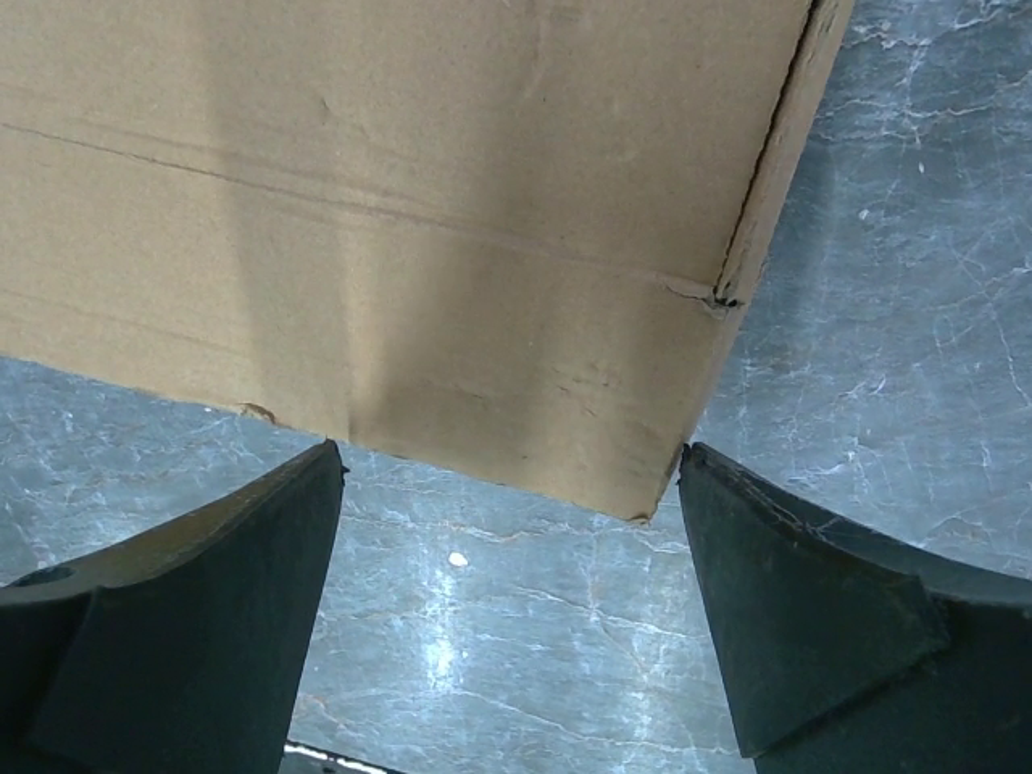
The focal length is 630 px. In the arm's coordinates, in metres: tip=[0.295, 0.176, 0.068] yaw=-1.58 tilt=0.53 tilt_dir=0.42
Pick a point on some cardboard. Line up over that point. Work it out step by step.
Cardboard: at (457, 234)
Going straight down, the gripper lands at: (508, 460)
Offset right in the picture ≈ -0.008 m
Offset up in the picture ≈ 0.053 m
Picture right, in the arm's axes = (cos(yaw), sin(yaw)) = (cos(-1.58), sin(-1.58)) = (-0.009, -1.000)
Picture up, in the arm's axes = (-sin(yaw), cos(yaw)) = (1.000, -0.009)
Move = offset right × picture right + offset up × picture up = -0.008 × (-0.009, -1.000) + 0.053 × (1.000, -0.009) = (0.053, 0.008) m
Goal = tip + move = (0.295, 0.176) + (0.053, 0.008) = (0.348, 0.184) m
Distance to move = √(0.053² + 0.008²) = 0.054 m
Already lined up (within 0.02 m)? 0.054 ≥ 0.02, so no
